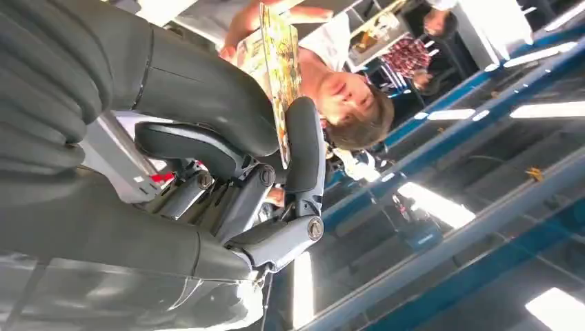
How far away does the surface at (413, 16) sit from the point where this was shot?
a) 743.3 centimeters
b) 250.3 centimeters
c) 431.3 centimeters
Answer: b)
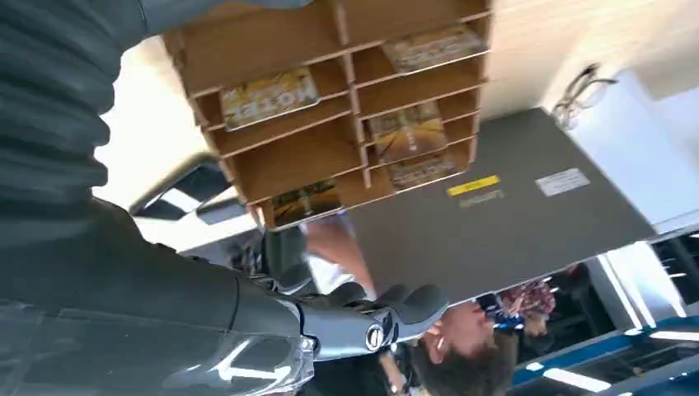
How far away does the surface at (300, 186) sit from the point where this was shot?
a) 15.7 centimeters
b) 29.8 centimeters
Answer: b)
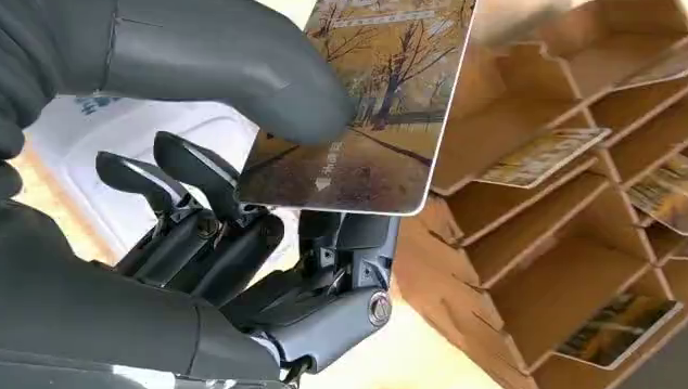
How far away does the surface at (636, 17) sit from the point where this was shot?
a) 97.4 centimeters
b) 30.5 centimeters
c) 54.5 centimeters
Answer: b)
